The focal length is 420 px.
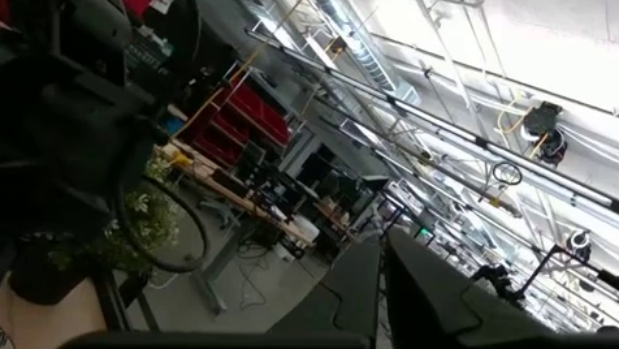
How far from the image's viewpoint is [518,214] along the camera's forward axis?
4.580m

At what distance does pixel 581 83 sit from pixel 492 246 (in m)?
2.177

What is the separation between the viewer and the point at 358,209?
4.669m

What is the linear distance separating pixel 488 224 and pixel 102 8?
4974 millimetres

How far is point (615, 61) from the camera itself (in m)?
2.757

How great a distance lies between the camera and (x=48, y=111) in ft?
0.955

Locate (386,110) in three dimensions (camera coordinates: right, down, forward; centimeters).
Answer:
(98.0, -81.0, 519.8)

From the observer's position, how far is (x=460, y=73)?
4147mm

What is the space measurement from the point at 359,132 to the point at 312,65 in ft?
3.263

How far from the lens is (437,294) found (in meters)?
0.067

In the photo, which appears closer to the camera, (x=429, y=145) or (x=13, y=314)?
(x=13, y=314)

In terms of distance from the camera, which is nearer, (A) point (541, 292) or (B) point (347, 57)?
(A) point (541, 292)

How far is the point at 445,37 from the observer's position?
3.851 meters

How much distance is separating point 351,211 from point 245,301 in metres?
1.837

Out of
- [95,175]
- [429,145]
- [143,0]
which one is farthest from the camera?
[429,145]

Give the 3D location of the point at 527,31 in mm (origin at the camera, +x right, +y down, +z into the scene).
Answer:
(1683, -1100, 3095)

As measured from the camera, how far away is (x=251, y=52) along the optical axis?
5038 mm

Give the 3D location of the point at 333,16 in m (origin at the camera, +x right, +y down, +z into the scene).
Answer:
(0.263, -1.687, 4.432)

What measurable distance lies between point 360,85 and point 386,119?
0.539m

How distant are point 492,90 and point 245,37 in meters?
2.865

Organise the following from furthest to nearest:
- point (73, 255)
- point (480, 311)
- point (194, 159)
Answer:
point (194, 159) > point (73, 255) > point (480, 311)

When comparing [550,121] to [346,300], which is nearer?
[346,300]

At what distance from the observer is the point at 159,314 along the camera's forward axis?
232.6cm
